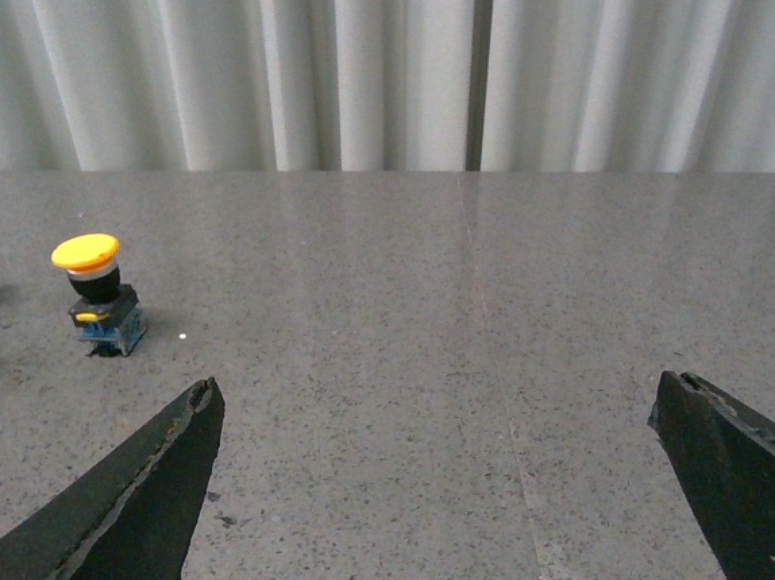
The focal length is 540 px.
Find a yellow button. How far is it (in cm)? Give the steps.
Pixel: (84, 252)
Edge pixels: (51, 257), (118, 249)
Size in pixels = sqrt((118 - 51)**2 + (257 - 249)**2) = 67 px
True size ~ 3.9 cm
Depth = focal length * true size / size in pixels = 540 * 3.9 / 67 = 31.4 cm
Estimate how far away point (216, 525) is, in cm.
25.5
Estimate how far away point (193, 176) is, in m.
0.665
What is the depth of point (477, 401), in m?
0.324
